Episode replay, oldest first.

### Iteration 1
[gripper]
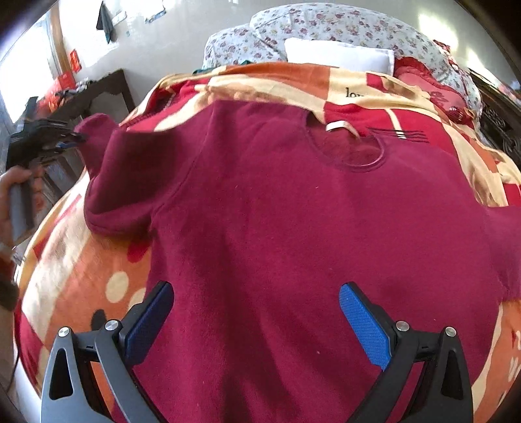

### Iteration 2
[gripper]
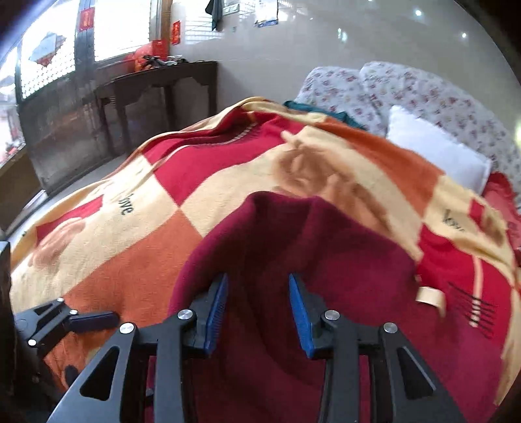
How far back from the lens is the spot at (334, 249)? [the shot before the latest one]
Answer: 14.5 cm.
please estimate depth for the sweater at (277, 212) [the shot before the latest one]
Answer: 16.8 cm.
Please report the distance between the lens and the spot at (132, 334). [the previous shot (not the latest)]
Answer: 6.0 cm.
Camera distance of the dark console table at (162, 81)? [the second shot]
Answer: 102.7 cm.
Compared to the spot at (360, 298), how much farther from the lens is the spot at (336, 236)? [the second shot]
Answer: 2.1 cm.
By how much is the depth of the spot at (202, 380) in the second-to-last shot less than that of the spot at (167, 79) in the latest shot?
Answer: 93.4 cm.
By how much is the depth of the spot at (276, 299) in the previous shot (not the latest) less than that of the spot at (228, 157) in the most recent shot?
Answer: 11.8 cm.
